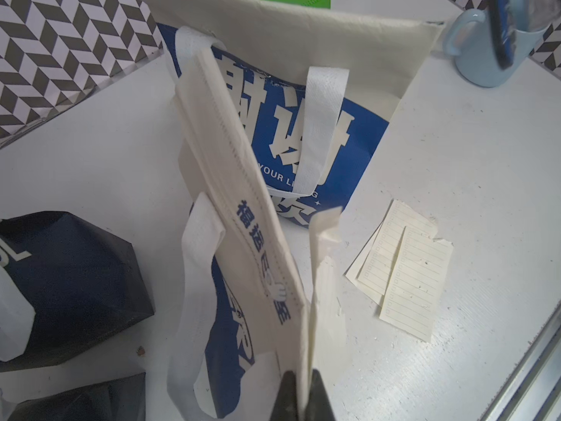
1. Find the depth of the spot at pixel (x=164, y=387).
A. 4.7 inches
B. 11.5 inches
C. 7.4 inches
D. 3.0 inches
B.
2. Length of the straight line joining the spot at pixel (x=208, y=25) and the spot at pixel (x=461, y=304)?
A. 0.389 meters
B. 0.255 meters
A.
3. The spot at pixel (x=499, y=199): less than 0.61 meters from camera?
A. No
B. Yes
B.
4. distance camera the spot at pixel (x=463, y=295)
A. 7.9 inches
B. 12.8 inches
B.
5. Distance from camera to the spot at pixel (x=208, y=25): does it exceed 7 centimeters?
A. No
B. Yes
B.
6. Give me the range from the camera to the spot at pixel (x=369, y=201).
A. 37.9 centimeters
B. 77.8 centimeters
A.
